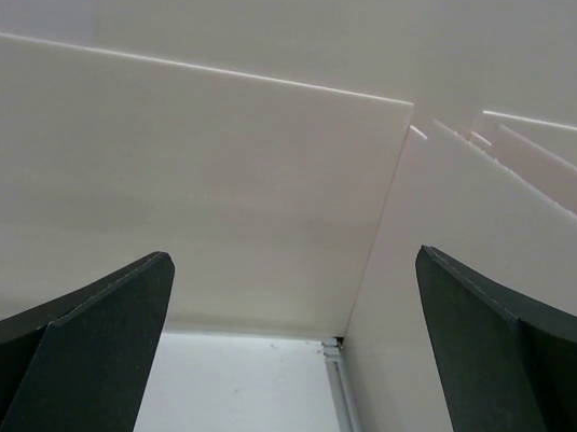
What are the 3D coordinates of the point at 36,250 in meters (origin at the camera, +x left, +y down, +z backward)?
(0.472, 0.064, -0.815)

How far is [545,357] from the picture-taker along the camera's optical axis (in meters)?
0.067

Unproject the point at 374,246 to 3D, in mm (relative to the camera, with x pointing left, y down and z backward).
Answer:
(-178, 62, -872)

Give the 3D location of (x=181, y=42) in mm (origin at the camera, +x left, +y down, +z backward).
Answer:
(165, -269, -658)

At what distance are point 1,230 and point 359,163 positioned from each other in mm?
663

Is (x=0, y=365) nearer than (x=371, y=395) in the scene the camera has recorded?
Yes

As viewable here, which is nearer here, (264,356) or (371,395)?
(371,395)

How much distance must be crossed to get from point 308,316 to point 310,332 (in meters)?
0.046

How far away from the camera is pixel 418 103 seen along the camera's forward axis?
73.9 centimetres

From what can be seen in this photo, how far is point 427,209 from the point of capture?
0.671 m

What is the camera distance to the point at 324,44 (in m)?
0.676

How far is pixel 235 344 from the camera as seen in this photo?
91.6 cm

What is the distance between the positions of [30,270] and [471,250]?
0.790 meters

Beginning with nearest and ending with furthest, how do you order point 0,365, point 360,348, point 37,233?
point 0,365 < point 37,233 < point 360,348

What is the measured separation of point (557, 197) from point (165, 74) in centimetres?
60.8

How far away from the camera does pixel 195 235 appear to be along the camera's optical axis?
0.830 metres

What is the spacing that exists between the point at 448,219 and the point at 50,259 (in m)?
0.722

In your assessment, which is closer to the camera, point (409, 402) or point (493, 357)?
point (493, 357)

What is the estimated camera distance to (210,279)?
0.883 m

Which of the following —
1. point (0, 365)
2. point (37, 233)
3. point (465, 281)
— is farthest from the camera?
point (37, 233)

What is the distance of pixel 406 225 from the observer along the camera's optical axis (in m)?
0.742

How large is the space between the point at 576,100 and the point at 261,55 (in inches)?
23.21

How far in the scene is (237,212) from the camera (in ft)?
2.669
